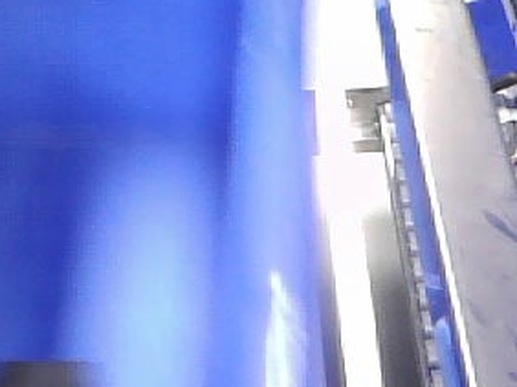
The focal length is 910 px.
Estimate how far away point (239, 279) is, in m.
0.180
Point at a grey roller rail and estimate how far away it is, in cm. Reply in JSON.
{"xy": [508, 334], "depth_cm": 33.0}
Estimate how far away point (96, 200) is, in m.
0.376
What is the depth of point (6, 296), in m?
0.351
